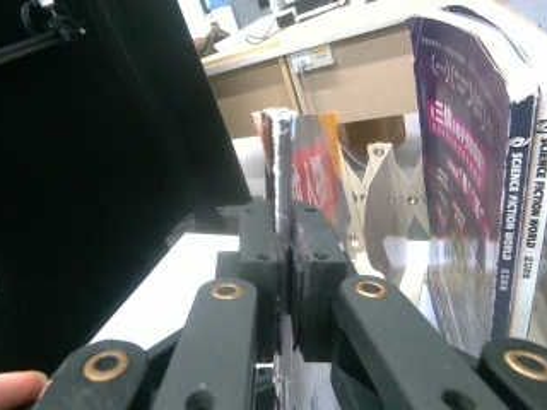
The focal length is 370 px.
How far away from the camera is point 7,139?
42.08 inches

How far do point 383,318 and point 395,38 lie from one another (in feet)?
4.943

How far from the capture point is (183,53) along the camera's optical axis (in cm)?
133.9

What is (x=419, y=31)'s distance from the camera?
256mm

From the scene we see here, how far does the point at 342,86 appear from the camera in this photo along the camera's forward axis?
155.4 centimetres

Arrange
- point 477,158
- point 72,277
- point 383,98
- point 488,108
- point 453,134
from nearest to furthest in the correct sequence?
point 488,108 → point 477,158 → point 453,134 → point 72,277 → point 383,98

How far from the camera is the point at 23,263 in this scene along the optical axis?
1.107 metres

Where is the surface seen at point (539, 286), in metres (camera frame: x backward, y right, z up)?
(-0.318, 0.214, -0.066)

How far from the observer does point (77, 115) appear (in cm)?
125.9

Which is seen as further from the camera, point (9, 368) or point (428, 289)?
point (9, 368)

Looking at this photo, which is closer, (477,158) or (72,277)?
(477,158)

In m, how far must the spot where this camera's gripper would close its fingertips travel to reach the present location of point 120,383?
0.069

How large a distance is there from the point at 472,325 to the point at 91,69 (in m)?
1.447

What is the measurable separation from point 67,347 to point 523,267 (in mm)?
1431

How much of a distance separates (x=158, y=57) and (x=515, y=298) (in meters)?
1.423

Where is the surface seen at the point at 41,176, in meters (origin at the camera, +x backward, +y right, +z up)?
(-1.160, -0.763, 0.093)

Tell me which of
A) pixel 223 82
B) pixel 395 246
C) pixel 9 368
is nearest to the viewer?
pixel 395 246

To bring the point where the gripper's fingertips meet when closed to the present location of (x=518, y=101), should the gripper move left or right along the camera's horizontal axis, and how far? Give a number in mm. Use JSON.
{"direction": "right", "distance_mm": 74}

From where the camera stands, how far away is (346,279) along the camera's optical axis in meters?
0.077

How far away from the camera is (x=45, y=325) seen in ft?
3.818

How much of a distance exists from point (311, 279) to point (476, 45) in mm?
152

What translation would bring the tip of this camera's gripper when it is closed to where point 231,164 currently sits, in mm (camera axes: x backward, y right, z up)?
(-1460, -180, 177)

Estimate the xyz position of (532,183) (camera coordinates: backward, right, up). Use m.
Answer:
(-0.134, 0.088, 0.007)

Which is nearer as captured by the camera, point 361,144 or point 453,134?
point 453,134

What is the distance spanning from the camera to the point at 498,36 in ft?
0.537

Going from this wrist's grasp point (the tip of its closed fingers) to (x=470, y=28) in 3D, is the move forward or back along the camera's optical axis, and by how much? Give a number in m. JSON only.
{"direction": "forward", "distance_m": 0.072}

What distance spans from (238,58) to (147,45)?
433 mm
